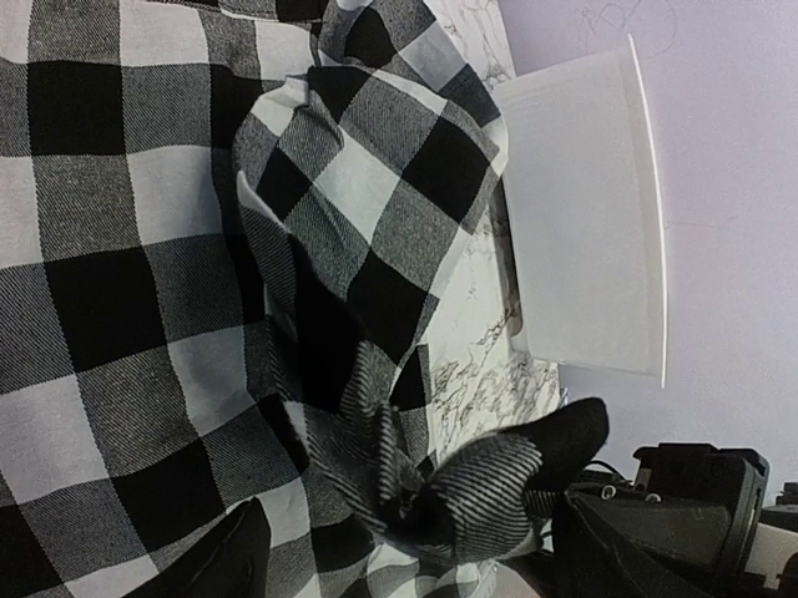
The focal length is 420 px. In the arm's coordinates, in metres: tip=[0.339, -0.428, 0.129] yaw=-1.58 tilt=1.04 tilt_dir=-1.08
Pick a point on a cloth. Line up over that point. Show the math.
Cloth: pixel (187, 395)
Going straight down, the gripper lands at: (410, 525)
Gap right in the picture ≈ -0.005 m
Gap up in the picture ≈ 0.020 m
Picture right, in the arm's axes = (cos(yaw), sin(yaw)) = (cos(-1.58), sin(-1.58)) = (-0.009, -1.000)
Picture up, in the arm's axes = (-sin(yaw), cos(yaw)) = (1.000, -0.009)
Move = gap right × picture right + gap up × picture up = -0.005 × (-0.009, -1.000) + 0.020 × (1.000, -0.009) = (0.020, 0.005) m
New position = tip + move = (0.339, -0.428) + (0.020, 0.005) = (0.359, -0.423) m
Distance to move = √(0.020² + 0.005²) = 0.021 m
Lined up before the move (within 0.02 m)? 0.021 ≥ 0.02, so no
